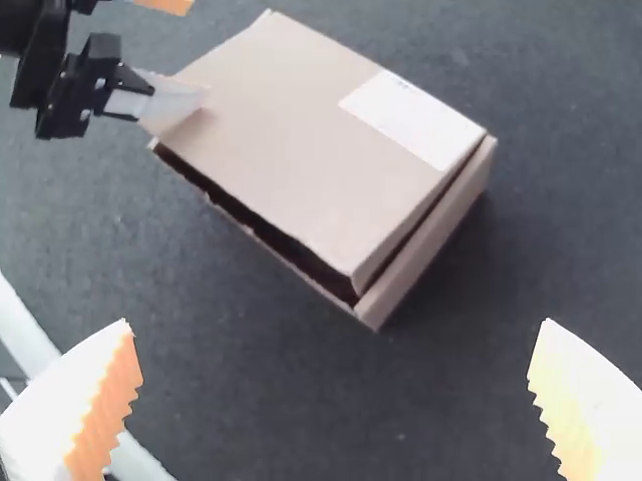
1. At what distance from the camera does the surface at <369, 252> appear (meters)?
About 0.264 m from the camera.
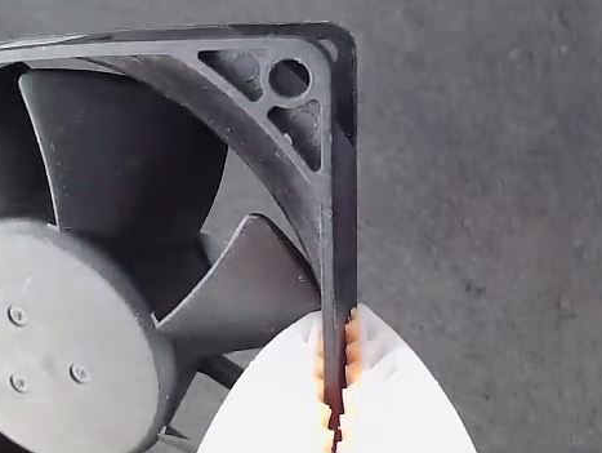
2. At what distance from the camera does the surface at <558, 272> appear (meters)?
About 0.204 m from the camera.
